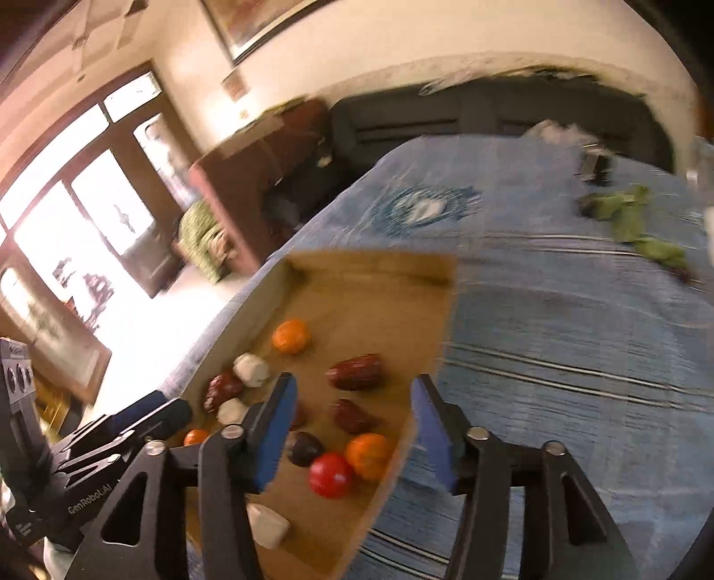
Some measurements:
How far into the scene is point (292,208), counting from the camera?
Maybe 127 cm.

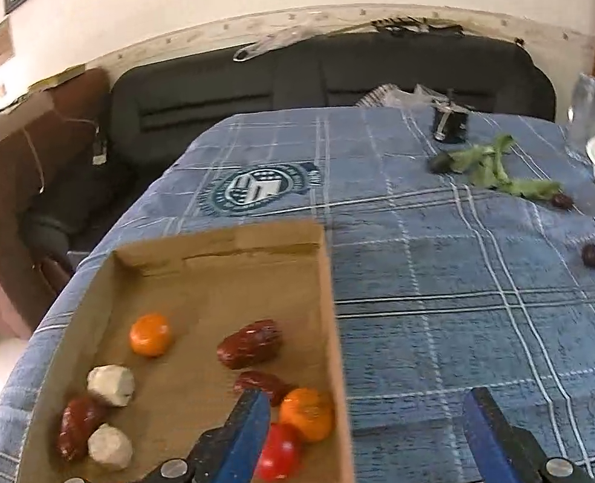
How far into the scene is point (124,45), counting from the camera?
Maybe 154 cm.

